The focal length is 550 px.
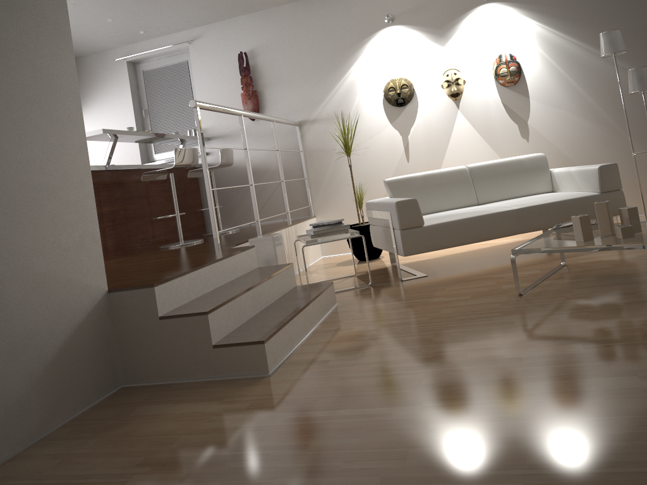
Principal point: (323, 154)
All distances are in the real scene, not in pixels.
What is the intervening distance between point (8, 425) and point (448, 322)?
6.29 ft

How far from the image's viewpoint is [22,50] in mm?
2364

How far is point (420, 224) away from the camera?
3875 mm

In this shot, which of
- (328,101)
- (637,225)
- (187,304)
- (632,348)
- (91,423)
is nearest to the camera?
(632,348)

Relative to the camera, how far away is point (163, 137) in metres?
5.40

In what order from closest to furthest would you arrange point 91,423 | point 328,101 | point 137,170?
point 91,423 → point 137,170 → point 328,101

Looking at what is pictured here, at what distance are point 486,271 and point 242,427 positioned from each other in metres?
2.37

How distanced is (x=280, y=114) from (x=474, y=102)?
207cm

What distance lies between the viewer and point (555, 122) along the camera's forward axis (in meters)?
5.35

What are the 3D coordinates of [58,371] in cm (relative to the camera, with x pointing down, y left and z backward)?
(88, 108, -225)

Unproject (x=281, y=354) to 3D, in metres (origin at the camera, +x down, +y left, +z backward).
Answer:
(0.93, 0.19, -2.56)

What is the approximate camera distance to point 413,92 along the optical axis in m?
5.70

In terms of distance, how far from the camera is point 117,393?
2.49 metres

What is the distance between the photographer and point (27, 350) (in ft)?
6.96

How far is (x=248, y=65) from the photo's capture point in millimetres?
6140

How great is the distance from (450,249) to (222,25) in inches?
138

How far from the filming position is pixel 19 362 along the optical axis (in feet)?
6.82

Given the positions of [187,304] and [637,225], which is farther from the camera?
[637,225]

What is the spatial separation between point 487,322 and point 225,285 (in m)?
1.43

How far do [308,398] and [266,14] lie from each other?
190 inches

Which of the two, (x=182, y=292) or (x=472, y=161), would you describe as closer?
(x=182, y=292)

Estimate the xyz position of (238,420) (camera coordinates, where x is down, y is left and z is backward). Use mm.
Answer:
(948, 303, -1970)

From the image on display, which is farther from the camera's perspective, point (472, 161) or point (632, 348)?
point (472, 161)
